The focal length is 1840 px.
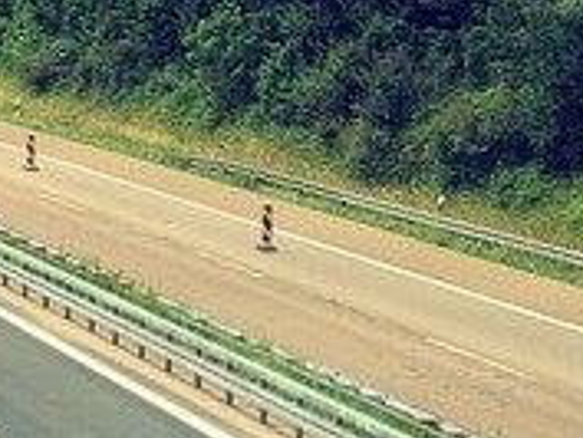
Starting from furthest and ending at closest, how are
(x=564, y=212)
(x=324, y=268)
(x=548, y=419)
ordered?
(x=564, y=212), (x=324, y=268), (x=548, y=419)

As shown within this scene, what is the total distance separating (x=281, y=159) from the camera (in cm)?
6535

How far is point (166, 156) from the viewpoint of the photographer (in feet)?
215

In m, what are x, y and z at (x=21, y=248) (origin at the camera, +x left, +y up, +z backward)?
(6.06, -0.68, -41.25)

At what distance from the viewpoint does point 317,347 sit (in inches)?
1415

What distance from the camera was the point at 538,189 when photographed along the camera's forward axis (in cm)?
5546

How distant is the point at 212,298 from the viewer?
132 ft

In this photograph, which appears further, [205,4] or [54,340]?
[205,4]

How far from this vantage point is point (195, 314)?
35.9m

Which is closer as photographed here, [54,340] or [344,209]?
[54,340]

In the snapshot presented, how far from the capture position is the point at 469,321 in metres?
39.8

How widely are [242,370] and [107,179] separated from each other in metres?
29.8

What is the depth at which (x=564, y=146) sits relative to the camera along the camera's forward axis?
183ft

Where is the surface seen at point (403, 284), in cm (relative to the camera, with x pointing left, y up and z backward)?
(-255, -152, -4364)

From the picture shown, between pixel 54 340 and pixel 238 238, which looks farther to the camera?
pixel 238 238

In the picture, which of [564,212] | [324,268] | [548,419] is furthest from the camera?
[564,212]

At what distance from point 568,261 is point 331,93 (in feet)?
63.7

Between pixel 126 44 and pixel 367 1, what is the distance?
52.7 ft

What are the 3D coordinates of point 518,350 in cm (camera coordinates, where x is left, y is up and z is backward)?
(-436, -256, -3705)

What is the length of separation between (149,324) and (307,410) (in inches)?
198

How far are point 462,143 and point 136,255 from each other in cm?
1540

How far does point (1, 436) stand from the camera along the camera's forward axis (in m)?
27.9

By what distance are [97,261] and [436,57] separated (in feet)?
71.3
